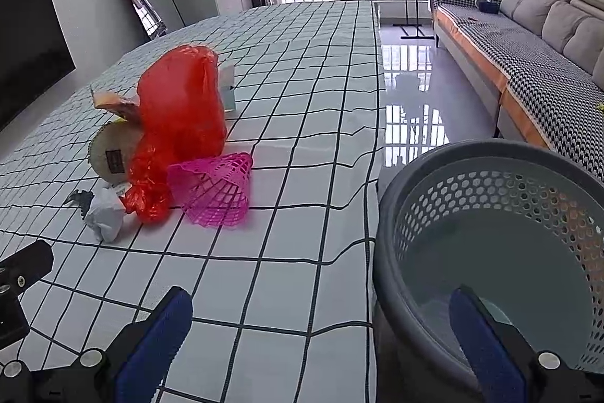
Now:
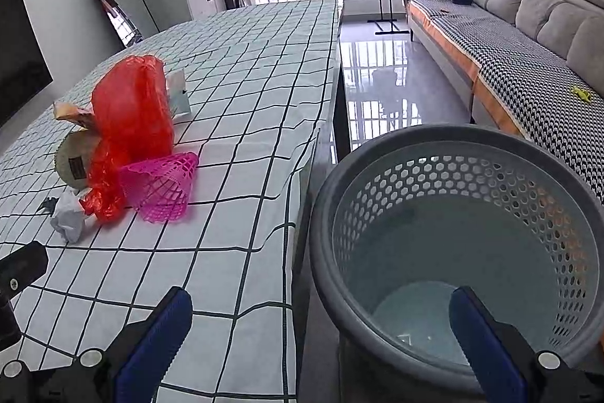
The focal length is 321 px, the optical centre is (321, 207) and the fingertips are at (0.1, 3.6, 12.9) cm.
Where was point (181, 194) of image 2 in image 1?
[236, 197]
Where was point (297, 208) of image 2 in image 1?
[376, 222]
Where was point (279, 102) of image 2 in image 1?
[333, 106]
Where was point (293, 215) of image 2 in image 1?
[373, 230]
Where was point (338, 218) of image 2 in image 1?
[395, 230]
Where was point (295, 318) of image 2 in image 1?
[374, 336]
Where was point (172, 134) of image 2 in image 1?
[225, 132]
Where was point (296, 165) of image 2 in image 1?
[367, 176]
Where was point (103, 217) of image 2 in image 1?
[146, 217]
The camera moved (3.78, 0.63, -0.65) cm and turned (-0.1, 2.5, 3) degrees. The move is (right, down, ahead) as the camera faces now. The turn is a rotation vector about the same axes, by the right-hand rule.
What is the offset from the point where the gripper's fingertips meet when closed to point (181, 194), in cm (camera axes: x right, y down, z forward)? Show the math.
Match in image 1: (236, 197)
Lens distortion: too large to triangulate
Depth: about 22.6 cm
Right of the camera: about -10.6 cm
Down from the camera: about -1.0 cm
Offset = (right, down, depth) - fingertips = (-10.6, -1.0, 22.6) - (0.1, 3.6, 12.9) = (-10.7, -4.6, 9.7) cm
Between the fingers? no
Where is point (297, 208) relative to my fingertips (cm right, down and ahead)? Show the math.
Match in image 1: (376, 222)
Lens distortion: small
Without the rotation = (376, 222) rotated by (0.1, -2.5, -3) degrees = (362, 219)
Shift in x = 362 - 297 = 65 px
Pixels from centre = 362 - 321 = 41 px
Depth = (focal length * move right - pixels from centre * move ahead) / shift = (321 * 3.78 - 41 * (-0.65)) / 65 = (1213.38 - (-26.65)) / 65 = 1240.03 / 65 = 19.1 cm
Right of the camera = (x - centre x) * depth / focal length = (297 - 321) * 19.1 / 321 = -1.4 cm
Down from the camera = (y - centre y) * depth / focal length = (208 - 207) * 19.1 / 321 = 0.1 cm
Offset = (right, down, depth) - fingertips = (-1.4, 0.1, 19.1) - (0.1, 3.6, 12.9) = (-1.5, -3.5, 6.2) cm
Between the fingers? no
